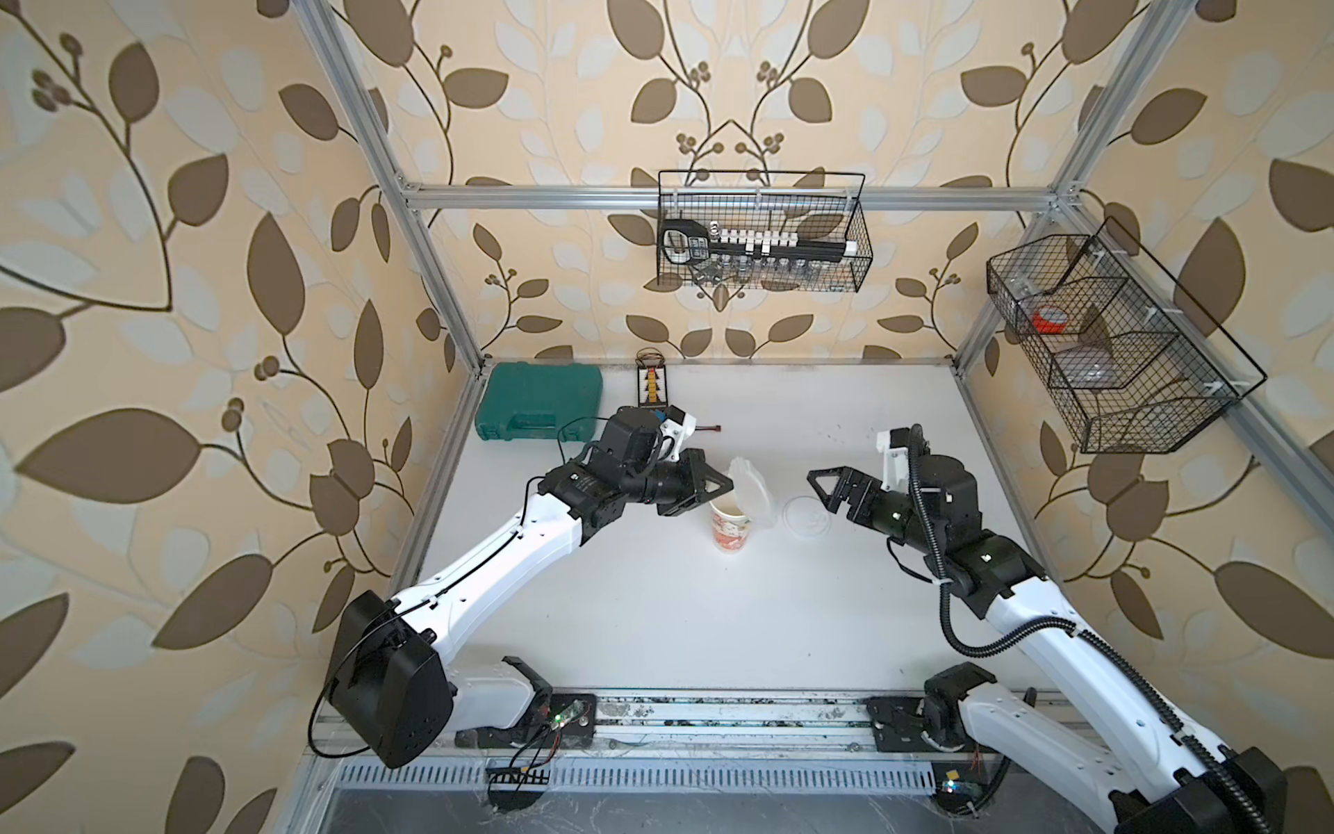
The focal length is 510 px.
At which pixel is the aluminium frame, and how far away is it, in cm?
(1303, 461), 55.6 cm
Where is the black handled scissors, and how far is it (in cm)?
(691, 229), 81.7 cm
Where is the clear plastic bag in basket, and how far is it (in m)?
(1083, 364), 0.806 m
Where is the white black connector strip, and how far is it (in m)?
(737, 239), 0.831 m
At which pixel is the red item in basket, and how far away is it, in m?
(1044, 325), 0.832 m
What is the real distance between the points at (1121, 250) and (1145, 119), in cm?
20.1
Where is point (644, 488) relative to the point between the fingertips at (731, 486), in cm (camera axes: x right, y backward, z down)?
-11.9, 10.4, -1.2
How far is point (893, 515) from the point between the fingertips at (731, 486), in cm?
22.2
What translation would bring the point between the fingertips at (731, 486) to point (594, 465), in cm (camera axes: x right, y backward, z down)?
-17.7, 13.3, -4.4
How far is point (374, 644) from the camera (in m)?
0.454
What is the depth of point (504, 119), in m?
0.854
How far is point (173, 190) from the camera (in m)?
0.548
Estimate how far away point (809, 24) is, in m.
0.754
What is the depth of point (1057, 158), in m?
0.896
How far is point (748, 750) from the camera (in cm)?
73.9
